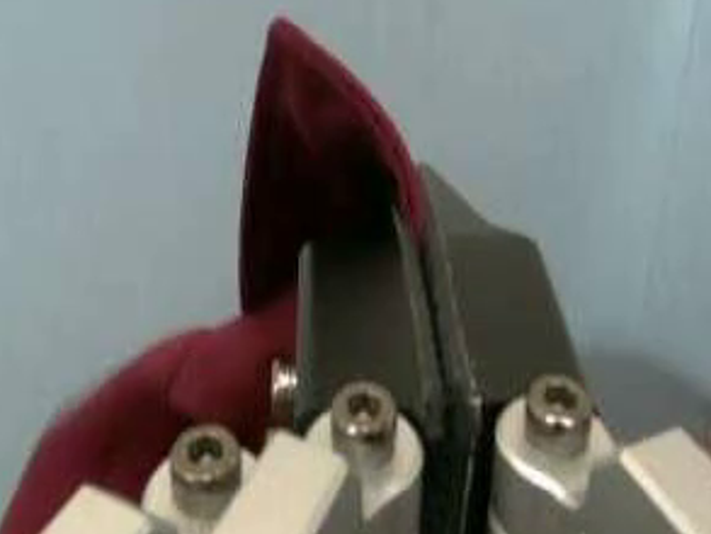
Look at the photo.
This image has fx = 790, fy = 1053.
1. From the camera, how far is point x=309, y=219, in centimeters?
14.9
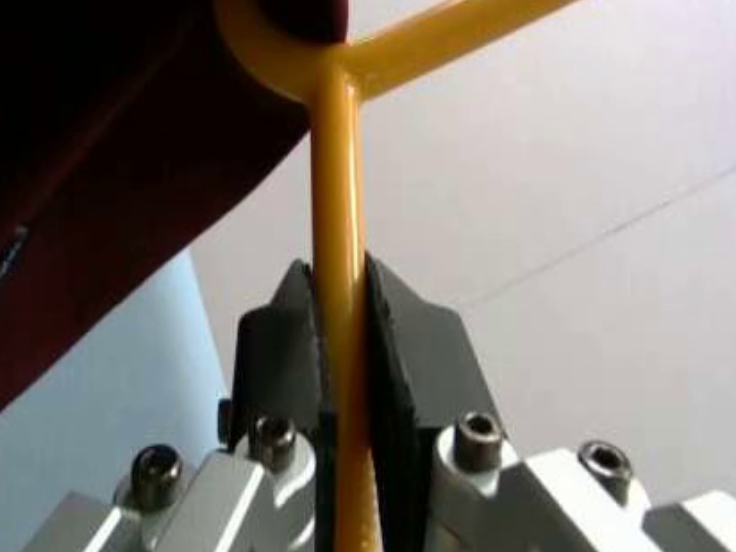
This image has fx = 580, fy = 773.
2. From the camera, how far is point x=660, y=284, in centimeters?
72.9
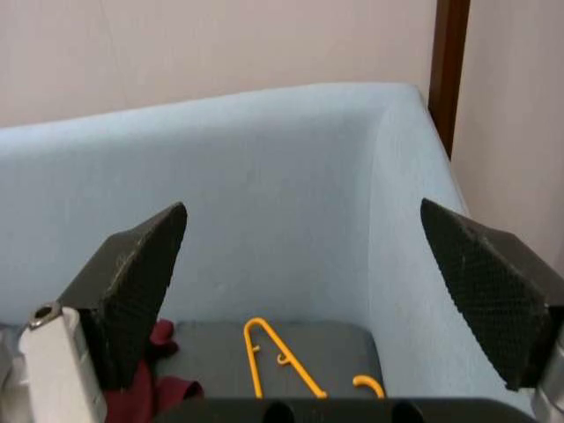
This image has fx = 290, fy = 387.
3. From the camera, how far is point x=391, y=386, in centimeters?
41.9
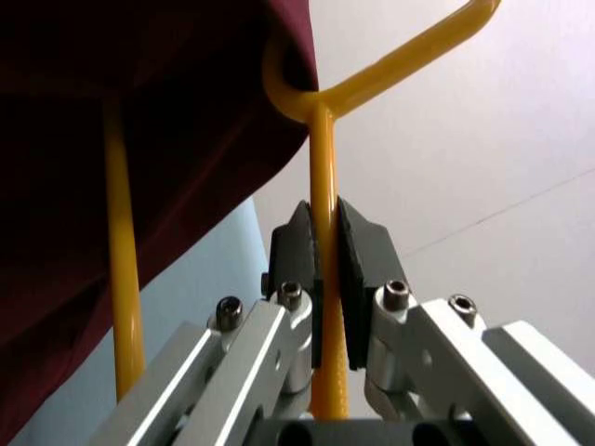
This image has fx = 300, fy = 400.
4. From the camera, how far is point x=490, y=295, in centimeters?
62.8
